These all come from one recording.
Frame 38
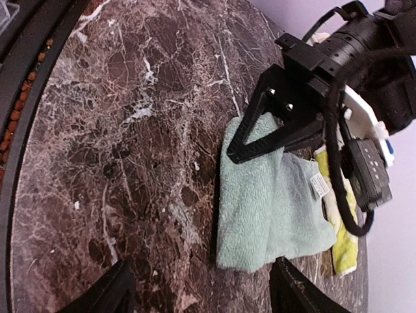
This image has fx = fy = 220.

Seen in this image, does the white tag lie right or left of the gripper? Right.
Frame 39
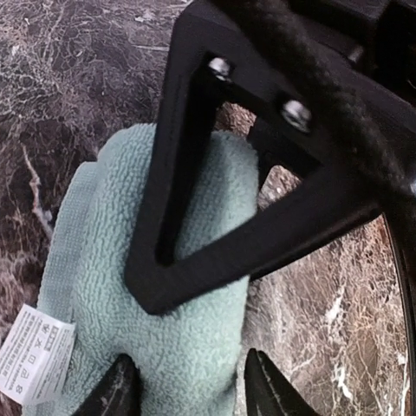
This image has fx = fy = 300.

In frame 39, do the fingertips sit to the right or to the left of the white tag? Right.
